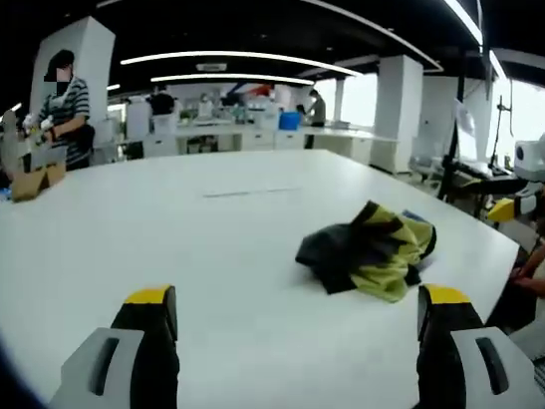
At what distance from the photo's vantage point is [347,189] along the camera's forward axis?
0.638 metres

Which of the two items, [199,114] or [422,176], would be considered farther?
[199,114]

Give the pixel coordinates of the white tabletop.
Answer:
(88, 253)

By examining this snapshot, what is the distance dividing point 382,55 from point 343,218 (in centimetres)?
448.6

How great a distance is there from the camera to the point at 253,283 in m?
0.275

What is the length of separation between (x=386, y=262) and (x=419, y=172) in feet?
10.396

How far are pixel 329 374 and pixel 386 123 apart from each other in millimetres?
4289

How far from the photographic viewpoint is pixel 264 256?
13.00 inches

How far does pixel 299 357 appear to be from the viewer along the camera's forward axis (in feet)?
0.562

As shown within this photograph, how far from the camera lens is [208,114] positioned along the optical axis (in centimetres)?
491.9

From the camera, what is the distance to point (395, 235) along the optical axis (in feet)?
0.858

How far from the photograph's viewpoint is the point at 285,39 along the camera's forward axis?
3.315m

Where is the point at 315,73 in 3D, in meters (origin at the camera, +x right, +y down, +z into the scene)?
(1.135, -3.752, 5.133)

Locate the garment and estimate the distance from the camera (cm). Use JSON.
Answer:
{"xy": [370, 248], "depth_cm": 26.7}

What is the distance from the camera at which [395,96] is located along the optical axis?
121.51 inches

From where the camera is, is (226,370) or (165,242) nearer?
(226,370)

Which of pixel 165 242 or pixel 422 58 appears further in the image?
pixel 422 58

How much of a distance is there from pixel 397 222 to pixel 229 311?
0.254 metres

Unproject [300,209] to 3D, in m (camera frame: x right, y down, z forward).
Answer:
(0.065, 0.013, 0.490)
